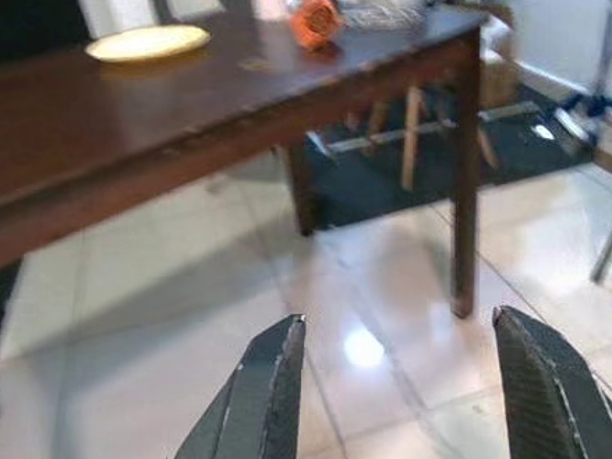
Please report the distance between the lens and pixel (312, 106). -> 824 mm
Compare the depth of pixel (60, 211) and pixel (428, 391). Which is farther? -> Pixel (428, 391)
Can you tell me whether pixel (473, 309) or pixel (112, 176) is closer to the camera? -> Pixel (112, 176)
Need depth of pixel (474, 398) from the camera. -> 1101 mm
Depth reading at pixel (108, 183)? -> 673 mm
